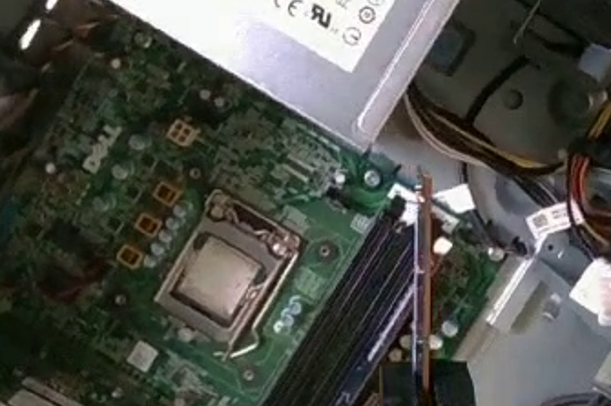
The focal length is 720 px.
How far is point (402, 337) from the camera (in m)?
0.354
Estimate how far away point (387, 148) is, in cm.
37.0
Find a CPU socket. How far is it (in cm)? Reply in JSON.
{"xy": [238, 259], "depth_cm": 36.0}
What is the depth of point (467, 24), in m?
0.366
